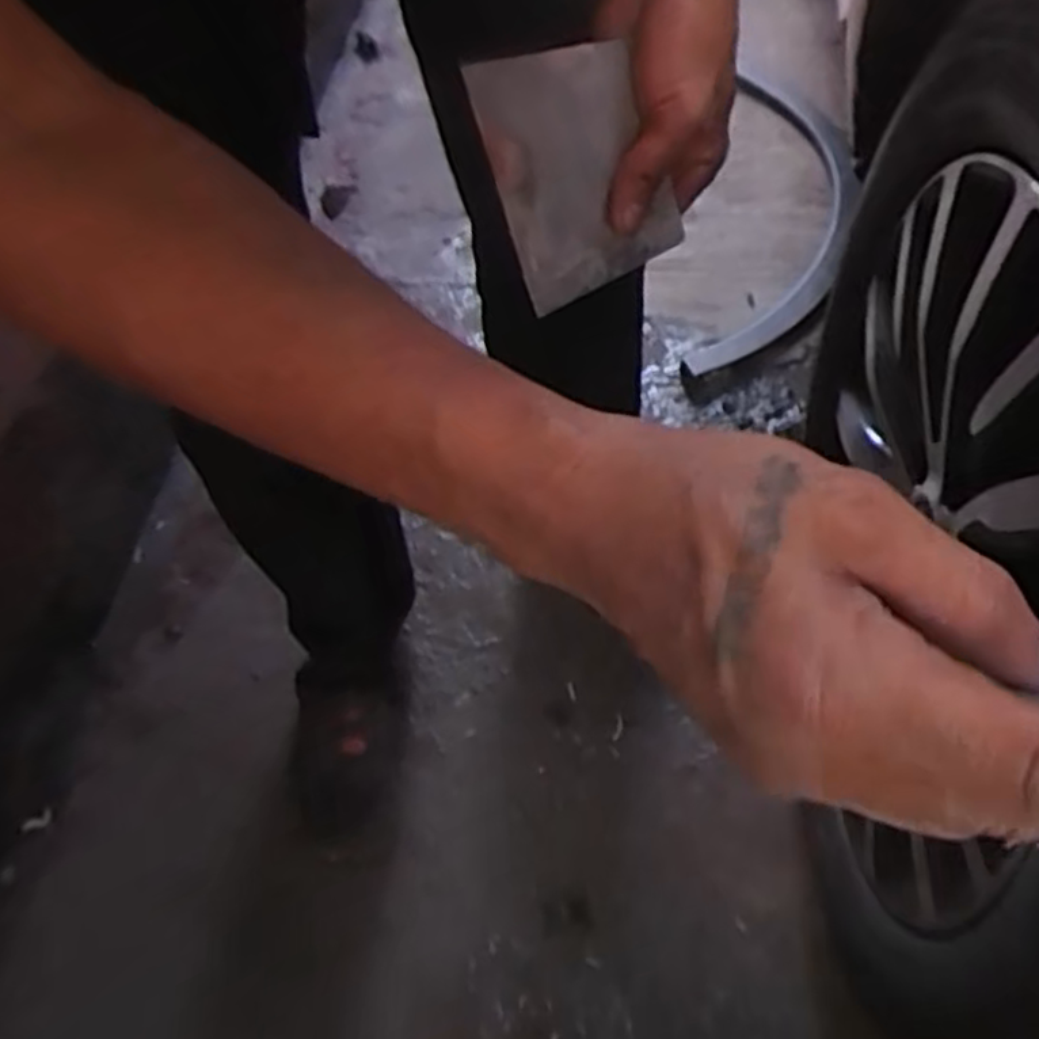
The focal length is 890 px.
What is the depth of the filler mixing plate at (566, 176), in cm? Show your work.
Edges: (536, 52), (605, 285)
Actual size ≈ 12.2 cm
Size in pixels = √((605 − 536)² + (285 − 52)²) = 243 px
Depth = focal length × actual size / size in pixels = 890 × 12.2 / 243 = 44.7 cm
